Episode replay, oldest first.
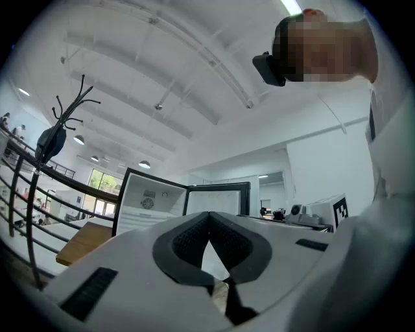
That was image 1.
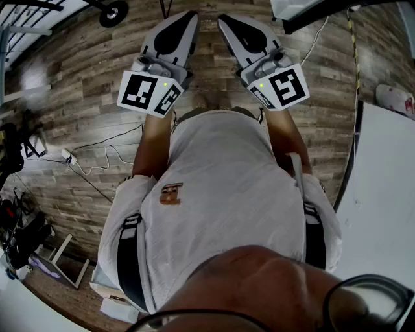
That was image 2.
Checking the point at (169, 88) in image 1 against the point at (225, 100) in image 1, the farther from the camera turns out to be the point at (225, 100) in image 1.
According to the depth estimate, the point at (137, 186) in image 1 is 2.5 ft from the camera.
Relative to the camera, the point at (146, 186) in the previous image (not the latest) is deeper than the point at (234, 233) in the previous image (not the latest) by 2.4 ft.
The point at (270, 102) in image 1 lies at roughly 8.5 ft from the camera.
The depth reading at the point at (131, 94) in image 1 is 8.7 ft.
